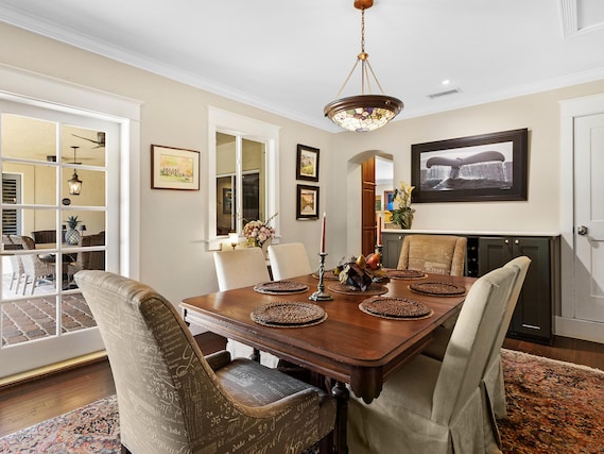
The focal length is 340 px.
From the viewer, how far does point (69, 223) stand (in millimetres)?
2619

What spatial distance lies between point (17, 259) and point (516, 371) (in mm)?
3719

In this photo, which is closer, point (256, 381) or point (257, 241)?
point (256, 381)

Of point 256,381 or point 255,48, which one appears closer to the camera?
point 256,381

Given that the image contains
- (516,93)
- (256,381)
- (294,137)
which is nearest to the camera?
(256,381)

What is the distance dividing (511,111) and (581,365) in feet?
8.09

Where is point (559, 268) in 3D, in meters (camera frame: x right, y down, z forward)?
(2.52, 0.41, 3.48)

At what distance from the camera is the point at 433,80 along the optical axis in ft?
11.2

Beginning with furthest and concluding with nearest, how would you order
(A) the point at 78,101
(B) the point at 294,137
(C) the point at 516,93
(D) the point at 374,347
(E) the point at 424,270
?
(B) the point at 294,137 → (C) the point at 516,93 → (E) the point at 424,270 → (A) the point at 78,101 → (D) the point at 374,347

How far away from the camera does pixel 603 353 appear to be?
306cm

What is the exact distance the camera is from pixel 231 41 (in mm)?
2622

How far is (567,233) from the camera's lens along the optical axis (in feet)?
11.2

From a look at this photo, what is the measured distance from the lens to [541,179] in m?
3.56

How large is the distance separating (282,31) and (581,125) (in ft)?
9.67

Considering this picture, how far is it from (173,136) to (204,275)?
53.5 inches

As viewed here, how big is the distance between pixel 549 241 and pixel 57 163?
13.7 feet

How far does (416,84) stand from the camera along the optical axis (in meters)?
3.50

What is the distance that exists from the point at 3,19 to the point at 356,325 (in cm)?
286

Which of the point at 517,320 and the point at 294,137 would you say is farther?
the point at 294,137

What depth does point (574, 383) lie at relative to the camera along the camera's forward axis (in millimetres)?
2484

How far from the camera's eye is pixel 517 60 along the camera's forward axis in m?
3.02

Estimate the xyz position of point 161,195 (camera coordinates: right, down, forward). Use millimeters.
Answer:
(-1261, -286, 3021)

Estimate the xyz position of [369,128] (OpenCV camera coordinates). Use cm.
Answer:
(44, -64, 226)
